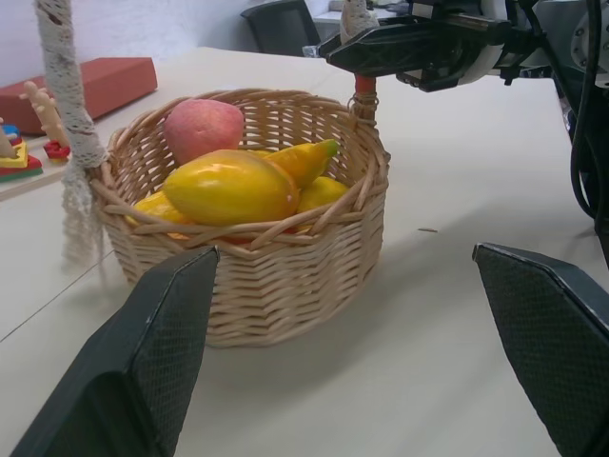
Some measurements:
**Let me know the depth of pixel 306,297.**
Approximately 22.0 centimetres.

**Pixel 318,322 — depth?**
It's roughly 23.5 centimetres from the lens.

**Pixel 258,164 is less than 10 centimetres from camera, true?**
no

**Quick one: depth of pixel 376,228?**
The camera is 24.7 centimetres from pixel 376,228.

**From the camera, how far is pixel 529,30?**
Roughly 24.1 centimetres.

